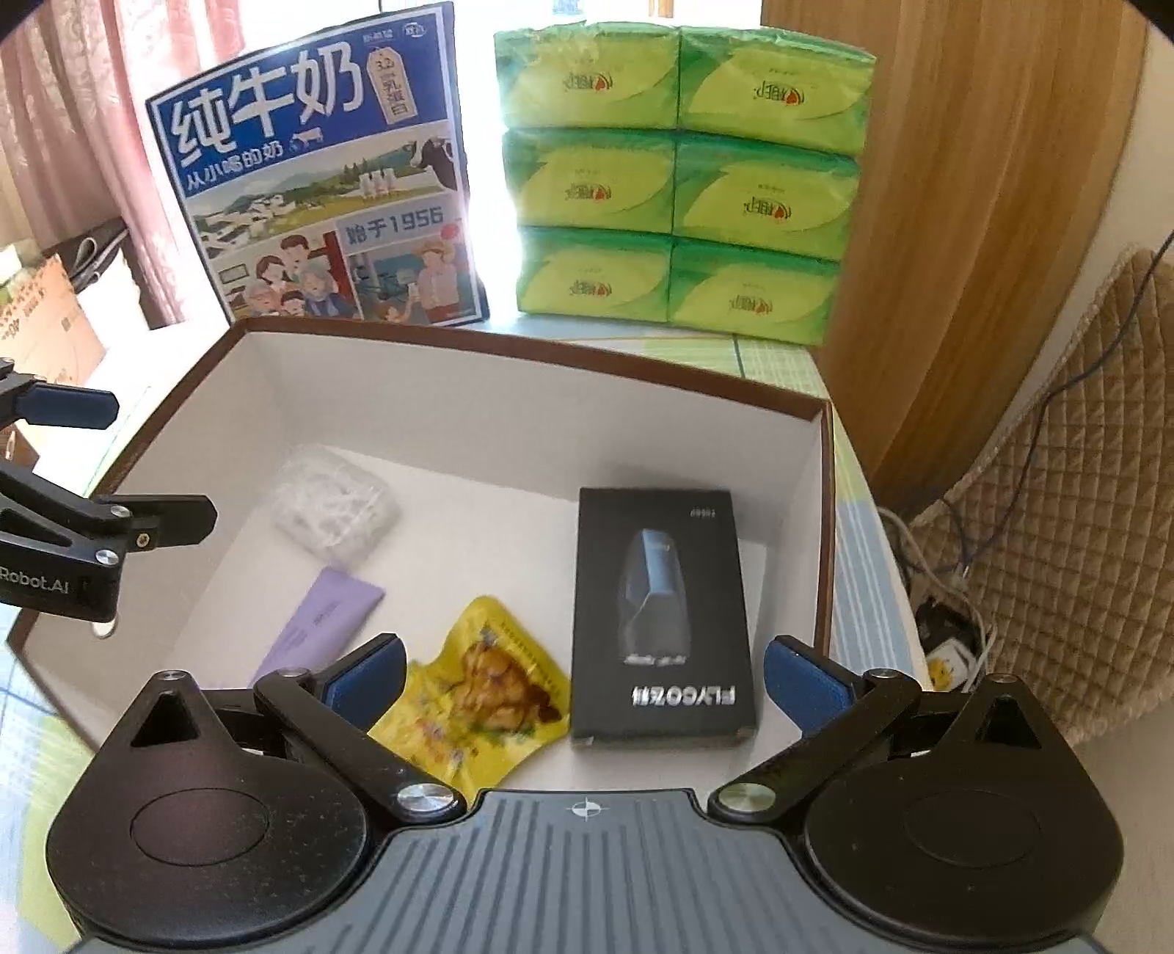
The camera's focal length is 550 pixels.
Q1. Seen from the wrist camera, is moving the matte black shaver box near <662, 647> toward the purple tube a move to the right or to the left?
(A) right (B) left
A1. (B)

Q2. Based on the image, is the matte black shaver box near <662, 647> less than 50 millimetres across?
(A) No (B) Yes
A2. (A)

